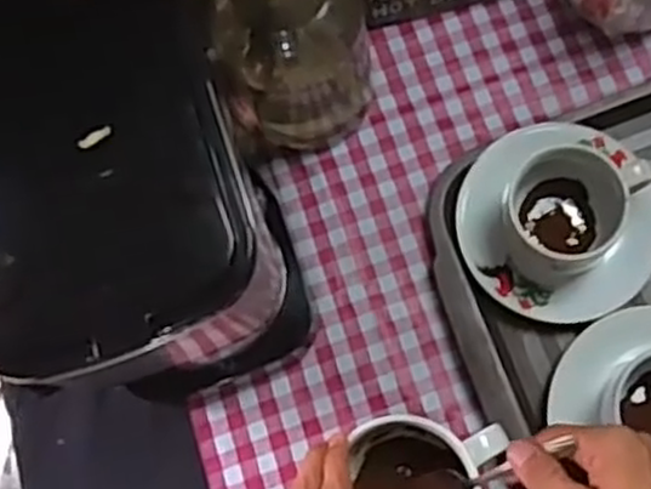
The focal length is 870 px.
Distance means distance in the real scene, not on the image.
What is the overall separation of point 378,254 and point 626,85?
0.766ft

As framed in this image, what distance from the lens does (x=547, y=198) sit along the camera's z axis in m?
0.62

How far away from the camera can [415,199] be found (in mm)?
656

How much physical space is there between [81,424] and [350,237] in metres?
0.23

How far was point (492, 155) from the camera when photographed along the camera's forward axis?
63.6 cm

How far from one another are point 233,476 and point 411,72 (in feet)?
1.07

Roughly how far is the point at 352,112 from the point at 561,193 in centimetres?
16.7

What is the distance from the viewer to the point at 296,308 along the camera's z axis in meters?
0.61

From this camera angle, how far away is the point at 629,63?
0.66 meters

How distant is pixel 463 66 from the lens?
67.3 centimetres

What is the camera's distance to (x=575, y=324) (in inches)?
23.70

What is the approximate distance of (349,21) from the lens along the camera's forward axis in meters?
0.56

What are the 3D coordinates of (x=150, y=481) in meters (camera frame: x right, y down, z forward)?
(-0.114, 0.158, 0.627)

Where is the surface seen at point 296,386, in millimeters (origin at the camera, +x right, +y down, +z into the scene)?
(-17, 98, 634)

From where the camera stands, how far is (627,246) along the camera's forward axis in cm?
61.3

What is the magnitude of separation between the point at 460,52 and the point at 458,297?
19.9 cm

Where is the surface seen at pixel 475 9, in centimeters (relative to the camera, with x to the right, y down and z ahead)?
(12.3, -19.0, 68.1)
